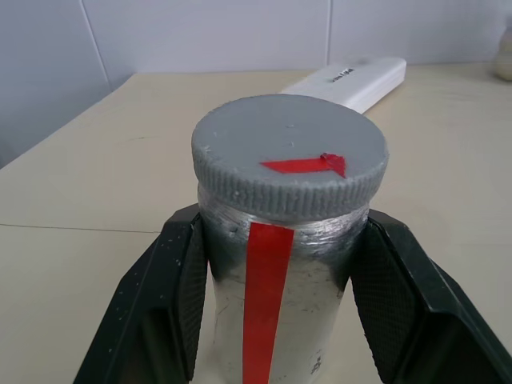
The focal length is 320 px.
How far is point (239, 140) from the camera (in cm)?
7.4
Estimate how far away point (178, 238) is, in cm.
7.2
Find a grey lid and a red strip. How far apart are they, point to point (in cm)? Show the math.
Grey lid: pixel (251, 131), depth ≈ 7.7 cm
Red strip: pixel (328, 162), depth ≈ 6.7 cm
Offset across the image ≈ 1.8 cm
Depth offset = 7.7 - 6.7 = 1.0 cm
Distance = √(offset across the image² + depth offset²) = √(1.8² + 1.0²) = 2.1 cm
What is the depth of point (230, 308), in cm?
8.9
